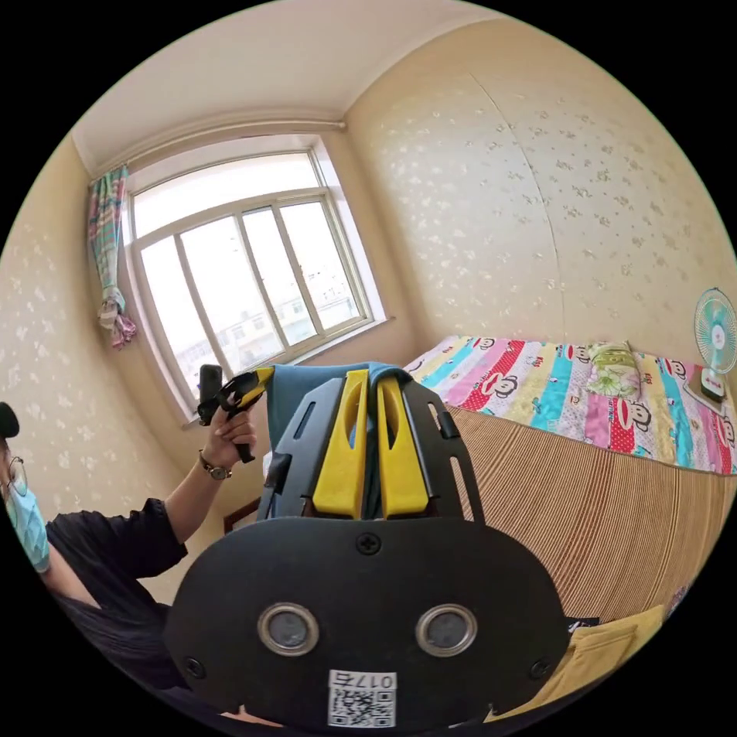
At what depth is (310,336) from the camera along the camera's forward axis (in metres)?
1.57

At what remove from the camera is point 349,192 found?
1.42 meters

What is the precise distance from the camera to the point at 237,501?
1.28m

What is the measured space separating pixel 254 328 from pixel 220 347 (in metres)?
0.27

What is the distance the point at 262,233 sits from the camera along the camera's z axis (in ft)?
4.30

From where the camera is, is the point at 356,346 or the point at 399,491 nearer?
the point at 399,491

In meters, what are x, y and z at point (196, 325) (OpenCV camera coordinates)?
(-1.108, -0.289, 1.118)

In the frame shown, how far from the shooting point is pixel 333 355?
1550 millimetres

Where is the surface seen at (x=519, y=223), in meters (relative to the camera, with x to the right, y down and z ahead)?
(0.809, -0.792, 0.834)

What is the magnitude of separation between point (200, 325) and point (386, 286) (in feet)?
4.60

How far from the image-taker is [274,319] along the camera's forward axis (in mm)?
1400

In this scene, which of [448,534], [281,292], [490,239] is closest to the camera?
[448,534]

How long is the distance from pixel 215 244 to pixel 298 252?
0.63m

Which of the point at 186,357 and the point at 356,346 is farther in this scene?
the point at 356,346

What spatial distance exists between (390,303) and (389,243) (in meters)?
0.52

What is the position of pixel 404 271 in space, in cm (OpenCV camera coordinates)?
(29.5, -79.4, 164.4)

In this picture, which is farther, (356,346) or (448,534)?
(356,346)

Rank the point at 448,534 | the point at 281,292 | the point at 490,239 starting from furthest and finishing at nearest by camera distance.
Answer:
the point at 281,292
the point at 490,239
the point at 448,534

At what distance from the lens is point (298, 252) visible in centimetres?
148.3

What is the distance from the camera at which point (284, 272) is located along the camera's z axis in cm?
143.1

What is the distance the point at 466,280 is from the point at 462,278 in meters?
0.03

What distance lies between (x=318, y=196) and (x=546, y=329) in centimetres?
196.2

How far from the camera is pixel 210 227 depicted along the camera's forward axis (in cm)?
110.1
